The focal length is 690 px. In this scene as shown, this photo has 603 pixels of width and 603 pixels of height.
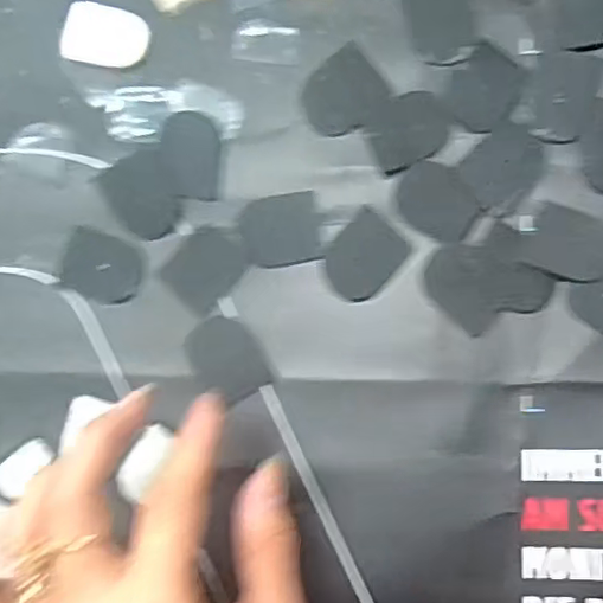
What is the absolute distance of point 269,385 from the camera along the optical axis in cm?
28.5

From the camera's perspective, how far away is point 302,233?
11.32 inches

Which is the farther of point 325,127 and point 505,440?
point 325,127

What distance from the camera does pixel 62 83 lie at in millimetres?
321

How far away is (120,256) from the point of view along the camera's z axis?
1.011 ft

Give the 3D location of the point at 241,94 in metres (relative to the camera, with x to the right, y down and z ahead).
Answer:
(-0.022, -0.082, 0.302)

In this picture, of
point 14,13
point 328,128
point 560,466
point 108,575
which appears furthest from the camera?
point 14,13

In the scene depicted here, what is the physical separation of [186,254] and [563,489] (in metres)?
0.179

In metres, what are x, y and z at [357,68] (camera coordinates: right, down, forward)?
(0.024, -0.092, 0.288)

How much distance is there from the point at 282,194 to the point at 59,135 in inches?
3.82

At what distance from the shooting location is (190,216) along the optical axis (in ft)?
0.993

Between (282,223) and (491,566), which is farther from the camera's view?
(282,223)

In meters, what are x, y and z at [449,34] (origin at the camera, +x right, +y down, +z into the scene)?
(0.060, -0.104, 0.281)

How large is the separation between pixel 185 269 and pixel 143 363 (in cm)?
4.2

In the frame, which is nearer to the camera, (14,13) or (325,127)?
(325,127)

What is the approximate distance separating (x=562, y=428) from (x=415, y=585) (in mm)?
85

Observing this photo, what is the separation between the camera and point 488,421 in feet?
0.853

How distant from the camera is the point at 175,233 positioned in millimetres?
305

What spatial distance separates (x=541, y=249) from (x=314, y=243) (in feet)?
0.297

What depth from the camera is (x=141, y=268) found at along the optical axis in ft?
1.005

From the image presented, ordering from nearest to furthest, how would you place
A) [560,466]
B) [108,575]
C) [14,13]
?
[108,575]
[560,466]
[14,13]

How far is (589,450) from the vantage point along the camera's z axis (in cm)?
24.8
